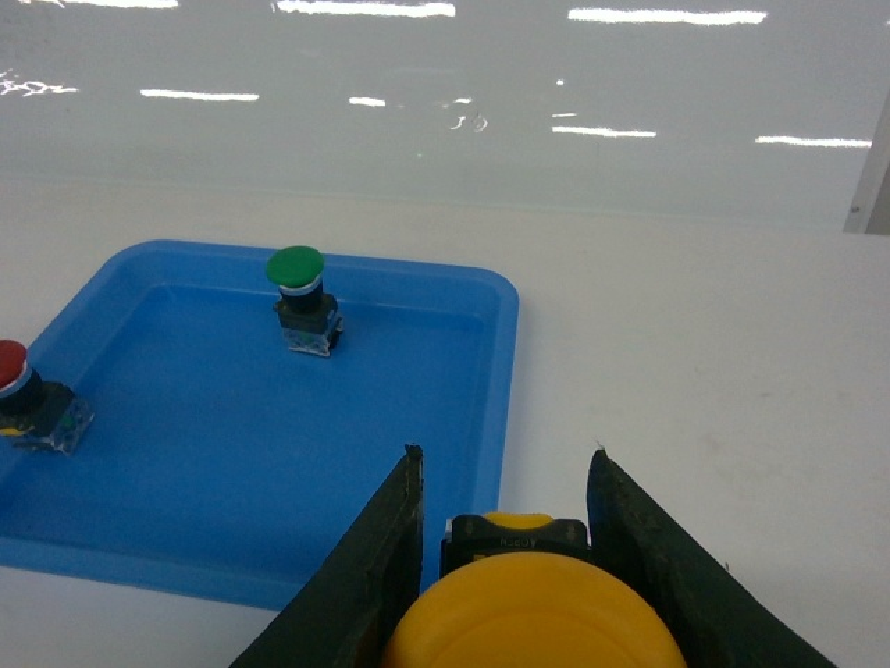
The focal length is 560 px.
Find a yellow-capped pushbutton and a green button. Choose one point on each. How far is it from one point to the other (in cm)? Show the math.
Yellow-capped pushbutton: at (520, 608), depth ≈ 6.5 cm
Green button: at (295, 265), depth ≈ 36.5 cm
Offset across the image ≈ 14.0 cm
Depth offset = 36.5 - 6.5 = 30.0 cm
Total distance = sqrt(offset across the image^2 + depth offset^2) = sqrt(14.0^2 + 30.0^2) = 33.1 cm
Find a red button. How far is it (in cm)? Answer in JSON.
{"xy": [14, 354], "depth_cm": 31.7}
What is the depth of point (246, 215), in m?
0.55
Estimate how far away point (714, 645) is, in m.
0.06
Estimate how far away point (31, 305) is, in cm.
45.9
